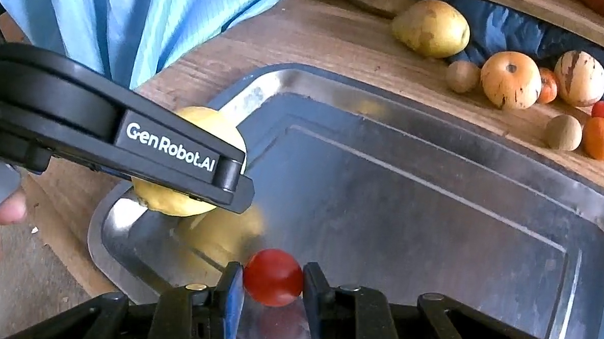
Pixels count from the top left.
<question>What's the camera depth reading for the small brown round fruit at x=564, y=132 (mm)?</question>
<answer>203 mm</answer>
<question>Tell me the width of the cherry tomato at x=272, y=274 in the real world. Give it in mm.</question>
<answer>22 mm</answer>
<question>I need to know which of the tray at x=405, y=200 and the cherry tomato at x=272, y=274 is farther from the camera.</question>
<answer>the tray</answer>
